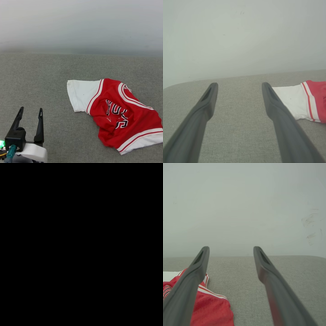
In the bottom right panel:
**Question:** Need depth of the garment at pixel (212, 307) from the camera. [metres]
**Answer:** 0.212

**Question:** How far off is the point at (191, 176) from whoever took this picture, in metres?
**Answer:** 0.538

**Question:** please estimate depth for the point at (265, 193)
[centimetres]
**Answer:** 57.4

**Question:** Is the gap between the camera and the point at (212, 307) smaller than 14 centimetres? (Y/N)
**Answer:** N

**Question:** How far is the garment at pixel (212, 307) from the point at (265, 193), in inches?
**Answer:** 21.8

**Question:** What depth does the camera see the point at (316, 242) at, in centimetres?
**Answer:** 67.0

